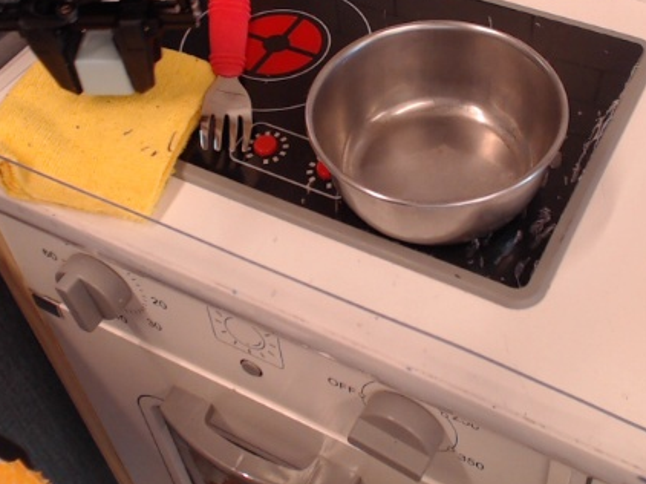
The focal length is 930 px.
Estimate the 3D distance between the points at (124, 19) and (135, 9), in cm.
0.7
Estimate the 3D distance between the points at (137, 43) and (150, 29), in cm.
1.0
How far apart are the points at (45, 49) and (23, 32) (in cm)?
1.3
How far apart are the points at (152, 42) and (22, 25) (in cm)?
5.9
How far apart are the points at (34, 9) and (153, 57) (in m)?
0.058
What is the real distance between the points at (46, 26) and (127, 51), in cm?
3.8
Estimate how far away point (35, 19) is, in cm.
43.6
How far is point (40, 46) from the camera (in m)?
0.445
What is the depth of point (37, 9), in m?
0.439
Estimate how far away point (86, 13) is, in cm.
44.4
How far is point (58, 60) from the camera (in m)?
0.453
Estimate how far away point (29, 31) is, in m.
0.437
